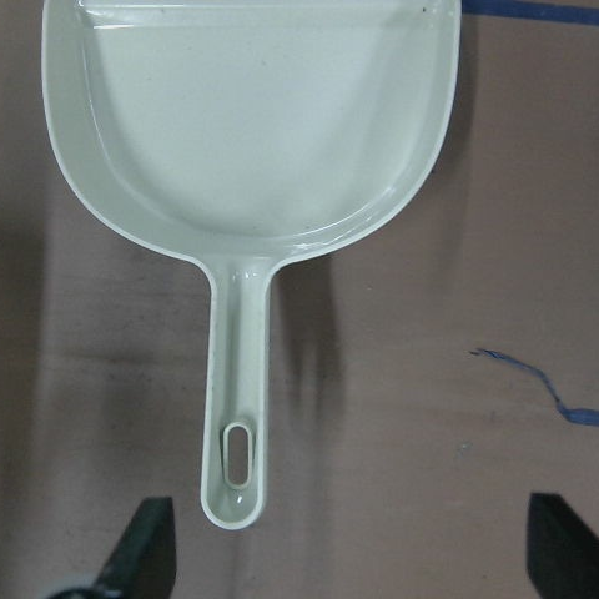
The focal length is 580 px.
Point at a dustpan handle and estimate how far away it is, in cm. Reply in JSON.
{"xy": [235, 427], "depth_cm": 29.3}
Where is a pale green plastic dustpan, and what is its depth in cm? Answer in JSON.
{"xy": [243, 137], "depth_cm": 35.1}
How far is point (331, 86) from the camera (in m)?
0.346
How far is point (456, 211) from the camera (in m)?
0.351
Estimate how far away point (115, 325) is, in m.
0.365
